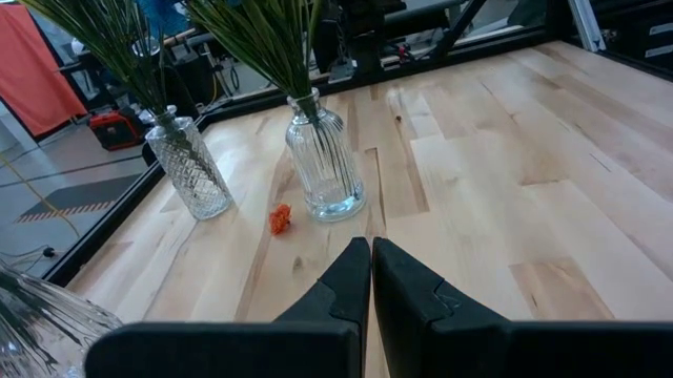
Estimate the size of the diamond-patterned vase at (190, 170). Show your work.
True size ≈ 13.0 cm
Endpoints: (162, 115), (214, 215)
Size in pixels = √((214 - 162)² + (215 - 115)²) = 113 px
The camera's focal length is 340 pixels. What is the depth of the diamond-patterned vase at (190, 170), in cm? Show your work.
Distance = focal length · true size / size in pixels = 340 · 13.0 / 113 = 39.1 cm
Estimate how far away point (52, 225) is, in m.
2.593
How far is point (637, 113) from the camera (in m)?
0.370
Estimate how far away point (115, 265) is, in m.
0.385
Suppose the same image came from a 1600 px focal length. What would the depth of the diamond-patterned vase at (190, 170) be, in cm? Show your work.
Distance = focal length · true size / size in pixels = 1600 · 13.0 / 113 = 184.1 cm
